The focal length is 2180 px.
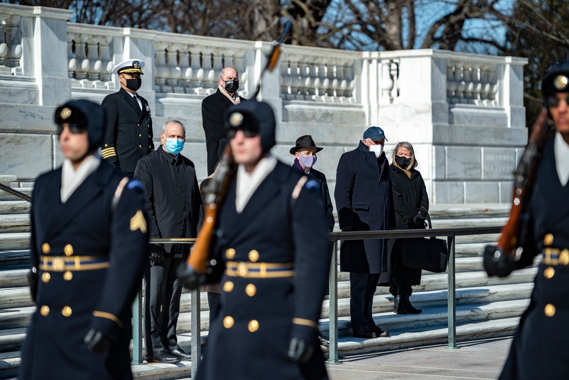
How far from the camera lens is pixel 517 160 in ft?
129

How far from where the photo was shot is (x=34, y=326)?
397 inches

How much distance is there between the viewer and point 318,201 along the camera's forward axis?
9633 mm

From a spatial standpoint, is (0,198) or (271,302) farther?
(0,198)

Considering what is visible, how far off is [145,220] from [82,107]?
24.2 inches

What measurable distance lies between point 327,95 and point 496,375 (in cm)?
1816

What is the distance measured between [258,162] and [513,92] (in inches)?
1177

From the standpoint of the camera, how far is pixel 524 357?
9859mm

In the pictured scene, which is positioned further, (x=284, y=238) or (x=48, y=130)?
(x=48, y=130)

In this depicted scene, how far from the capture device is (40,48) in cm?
2711

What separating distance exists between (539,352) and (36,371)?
228 cm

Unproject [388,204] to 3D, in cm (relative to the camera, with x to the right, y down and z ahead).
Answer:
(102, 14, 2134)

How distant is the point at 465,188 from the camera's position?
36844 millimetres

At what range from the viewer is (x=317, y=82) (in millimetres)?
34937

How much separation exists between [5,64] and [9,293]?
27.3ft

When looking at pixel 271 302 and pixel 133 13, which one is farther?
pixel 133 13

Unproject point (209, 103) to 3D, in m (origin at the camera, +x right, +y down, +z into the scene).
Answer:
(-0.72, -0.83, 20.94)

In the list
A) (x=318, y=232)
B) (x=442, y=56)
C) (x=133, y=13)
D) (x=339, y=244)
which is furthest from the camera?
(x=133, y=13)

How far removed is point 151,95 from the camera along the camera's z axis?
2989 cm

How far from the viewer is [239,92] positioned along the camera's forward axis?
32125 millimetres

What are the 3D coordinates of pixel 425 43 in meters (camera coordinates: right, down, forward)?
(3.53, -3.65, 54.47)

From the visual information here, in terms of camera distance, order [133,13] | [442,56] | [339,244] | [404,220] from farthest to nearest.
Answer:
1. [133,13]
2. [442,56]
3. [339,244]
4. [404,220]

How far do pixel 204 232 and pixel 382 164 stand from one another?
455 inches
